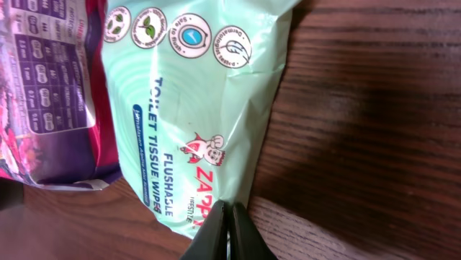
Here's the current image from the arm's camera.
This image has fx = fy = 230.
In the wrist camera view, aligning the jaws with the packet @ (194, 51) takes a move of 1 centimeter to the left and 6 centimeters up.
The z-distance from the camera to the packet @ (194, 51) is 8 centimeters.
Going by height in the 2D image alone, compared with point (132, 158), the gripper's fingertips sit lower.
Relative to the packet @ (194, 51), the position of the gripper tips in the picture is lower.
